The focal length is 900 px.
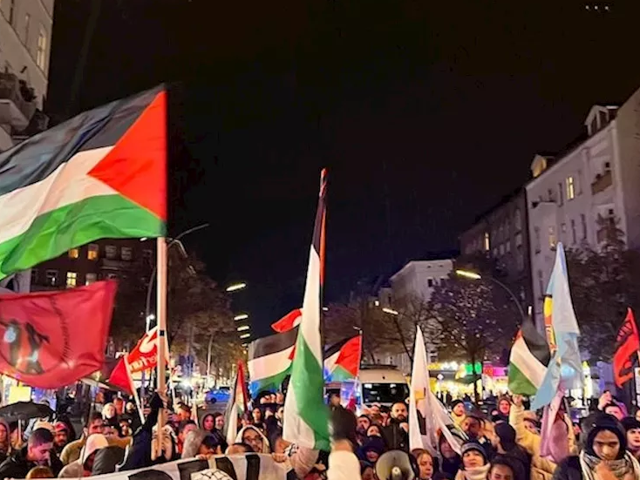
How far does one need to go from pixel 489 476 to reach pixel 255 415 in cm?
840

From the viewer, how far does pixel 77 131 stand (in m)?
7.70

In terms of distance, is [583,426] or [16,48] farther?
[16,48]

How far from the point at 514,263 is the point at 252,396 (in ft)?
191

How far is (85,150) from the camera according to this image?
7.61 meters

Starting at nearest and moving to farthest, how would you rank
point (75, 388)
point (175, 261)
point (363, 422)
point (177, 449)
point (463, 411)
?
point (177, 449) → point (363, 422) → point (463, 411) → point (75, 388) → point (175, 261)

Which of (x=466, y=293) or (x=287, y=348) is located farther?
(x=466, y=293)

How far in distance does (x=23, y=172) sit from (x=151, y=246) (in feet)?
136

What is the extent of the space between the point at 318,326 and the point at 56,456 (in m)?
5.80

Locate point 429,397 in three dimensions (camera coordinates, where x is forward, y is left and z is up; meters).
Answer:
(11.91, -1.40, -2.02)

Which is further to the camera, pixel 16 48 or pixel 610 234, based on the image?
pixel 610 234

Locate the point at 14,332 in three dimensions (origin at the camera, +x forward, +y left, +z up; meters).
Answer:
(7.67, 2.64, -0.80)

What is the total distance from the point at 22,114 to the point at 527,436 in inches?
969

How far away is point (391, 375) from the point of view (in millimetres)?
43155

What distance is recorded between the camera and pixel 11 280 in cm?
3573

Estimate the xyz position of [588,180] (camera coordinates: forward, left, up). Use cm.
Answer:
(5937, -1717, 387)

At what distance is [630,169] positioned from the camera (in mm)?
53310

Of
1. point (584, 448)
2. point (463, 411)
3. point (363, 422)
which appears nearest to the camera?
point (584, 448)

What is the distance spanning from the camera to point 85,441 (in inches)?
365

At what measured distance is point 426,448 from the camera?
10.8 metres

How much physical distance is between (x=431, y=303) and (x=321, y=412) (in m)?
66.4

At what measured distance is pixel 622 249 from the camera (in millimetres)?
50138

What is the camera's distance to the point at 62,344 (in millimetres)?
7622
